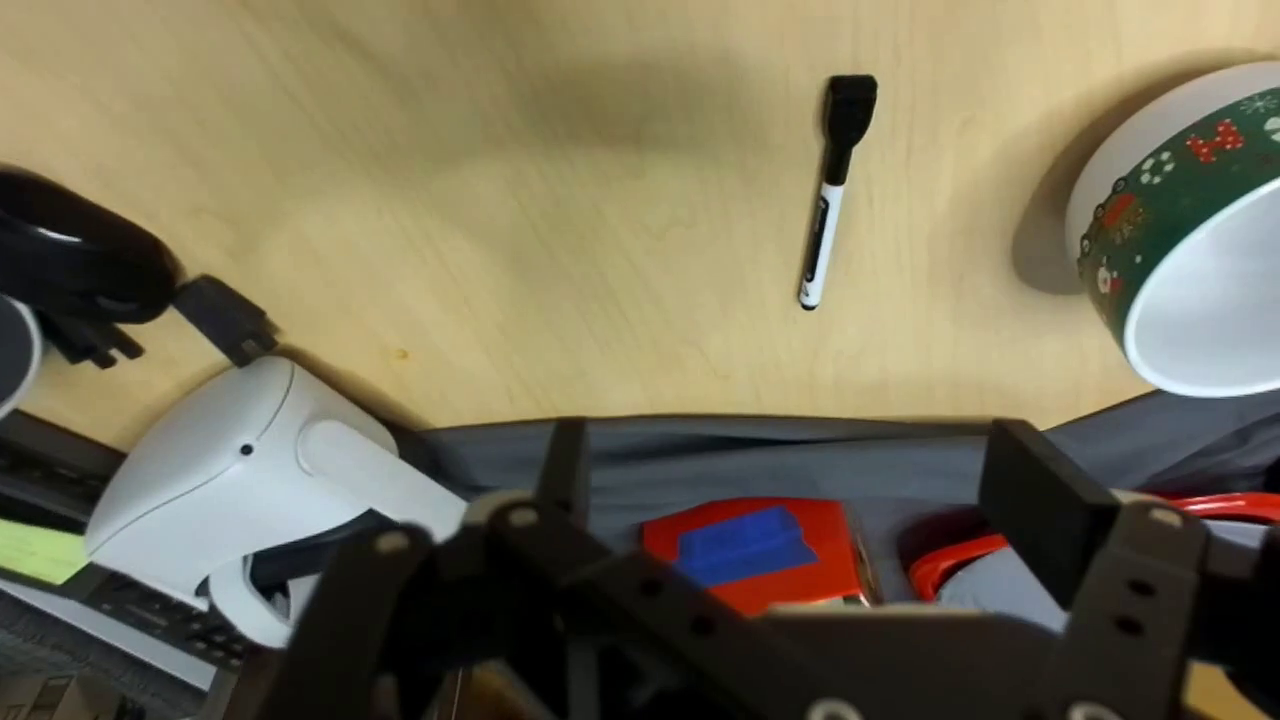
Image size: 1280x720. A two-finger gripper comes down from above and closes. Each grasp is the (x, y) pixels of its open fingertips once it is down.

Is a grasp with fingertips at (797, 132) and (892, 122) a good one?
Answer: Yes

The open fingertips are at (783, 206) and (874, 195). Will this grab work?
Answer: Yes

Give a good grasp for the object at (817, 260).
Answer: [[793, 201], [861, 198]]

